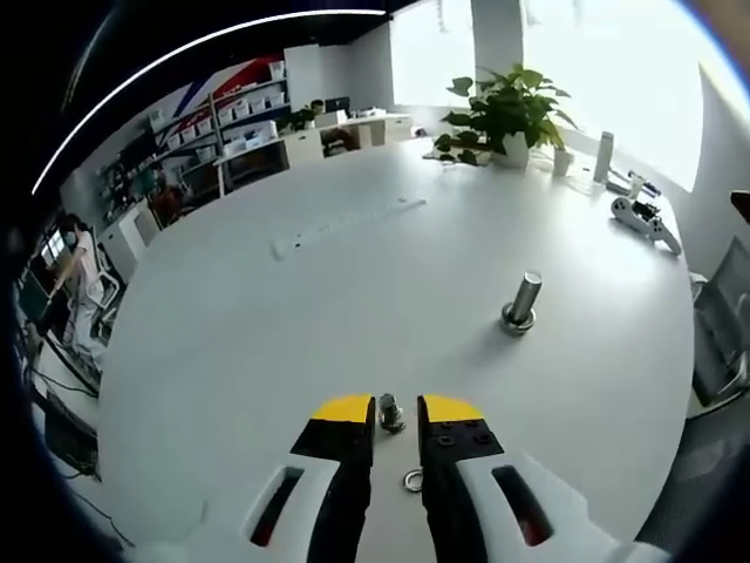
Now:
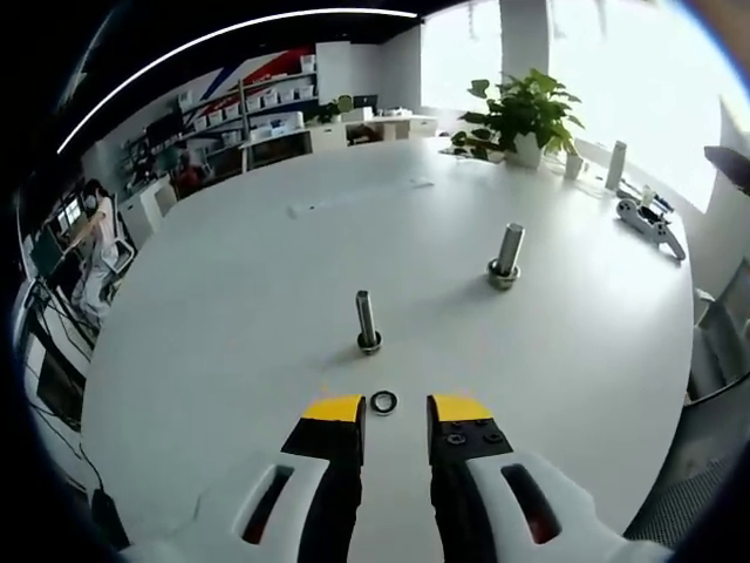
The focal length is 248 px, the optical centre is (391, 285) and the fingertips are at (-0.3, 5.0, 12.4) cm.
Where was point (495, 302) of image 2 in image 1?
[514, 351]
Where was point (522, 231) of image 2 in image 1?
[541, 282]
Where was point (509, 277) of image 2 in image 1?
[525, 325]
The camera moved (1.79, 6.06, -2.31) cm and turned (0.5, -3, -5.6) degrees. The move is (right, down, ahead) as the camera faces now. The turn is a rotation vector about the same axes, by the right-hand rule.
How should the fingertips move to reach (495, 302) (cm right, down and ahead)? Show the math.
In image 1: (514, 351)
Lens distortion: too large to triangulate
Estimated depth ≈ 23.8 cm
Right of the camera ≈ 10.6 cm
Down from the camera ≈ 1.7 cm
Offset = (right, down, depth) − fingertips = (10.6, 1.7, 23.8) − (-0.3, 5.0, 12.4) = (10.9, -3.3, 11.4) cm
Would closing now pinch that exact spot? no
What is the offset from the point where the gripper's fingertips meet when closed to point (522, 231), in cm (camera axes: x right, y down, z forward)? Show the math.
In image 1: (541, 282)
Lens distortion: too large to triangulate
Estimated depth ≈ 21.3 cm
Right of the camera ≈ 12.7 cm
Down from the camera ≈ -5.2 cm
Offset = (right, down, depth) − fingertips = (12.7, -5.2, 21.3) − (-0.3, 5.0, 12.4) = (13.0, -10.2, 8.9) cm
Would closing now pinch that exact spot? no
